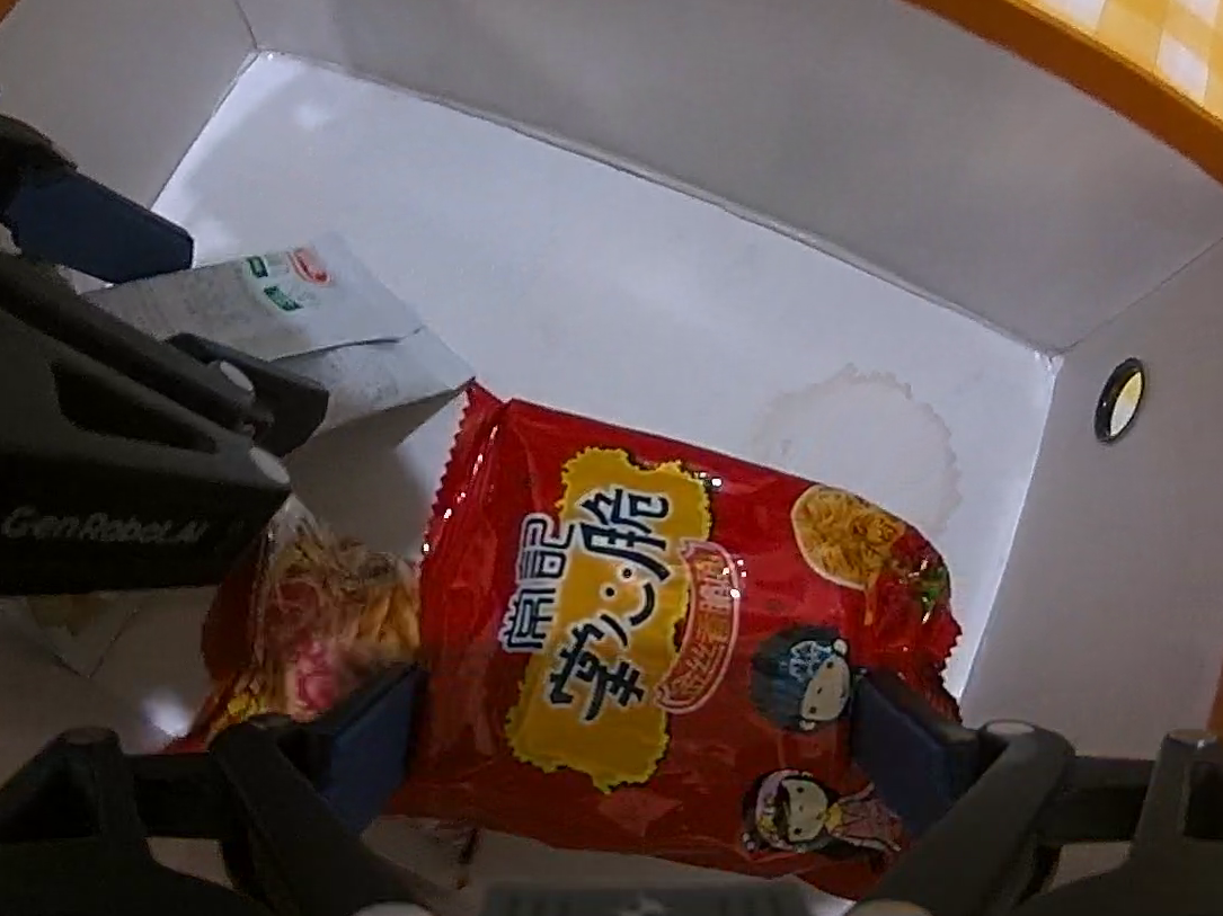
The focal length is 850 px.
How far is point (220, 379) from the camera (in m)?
0.12
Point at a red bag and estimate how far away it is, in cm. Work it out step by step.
Position in the image: (646, 620)
Opposite edges: (644, 852), (725, 456)
Size in pixels = sqrt((725 - 644)^2 + (852 - 456)^2) = 404 px
Actual size: about 6.9 cm
Depth = focal length * actual size / size in pixels = 850 * 6.9 / 404 = 14.5 cm
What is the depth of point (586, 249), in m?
0.23
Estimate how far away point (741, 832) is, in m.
0.13
